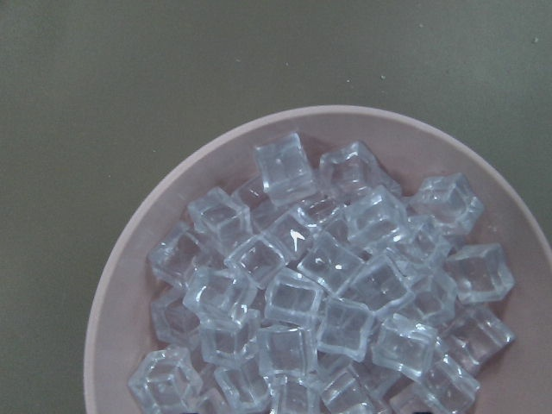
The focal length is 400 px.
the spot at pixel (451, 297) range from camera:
200 millimetres.
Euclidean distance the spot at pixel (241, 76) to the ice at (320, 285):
148 millimetres.
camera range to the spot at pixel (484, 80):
289 millimetres.
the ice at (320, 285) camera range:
196 millimetres.
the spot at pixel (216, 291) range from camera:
190 millimetres.
